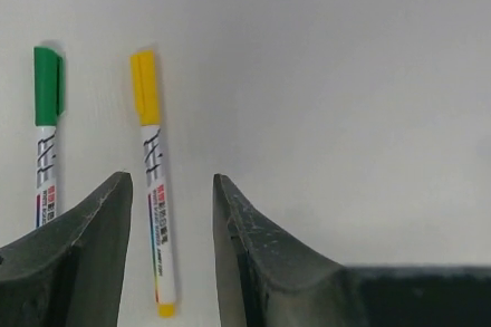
The green-capped pen at pixel (46, 123) lies roughly 4.3 in from the fingertips.
